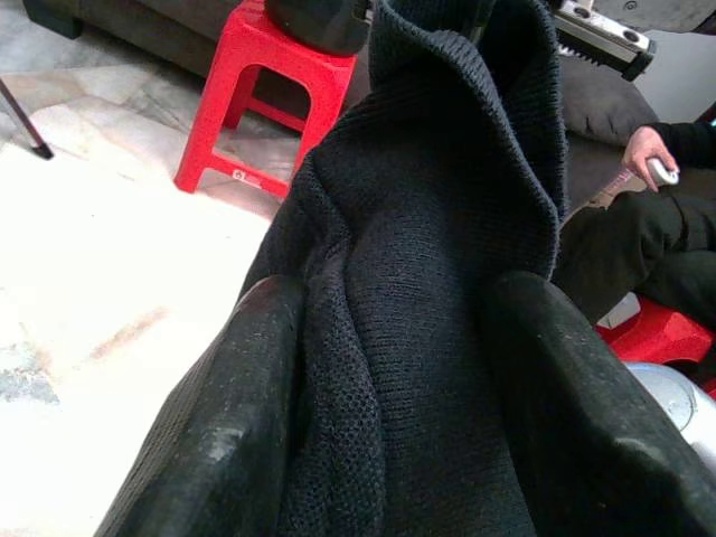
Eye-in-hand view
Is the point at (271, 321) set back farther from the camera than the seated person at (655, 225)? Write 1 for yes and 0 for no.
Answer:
0
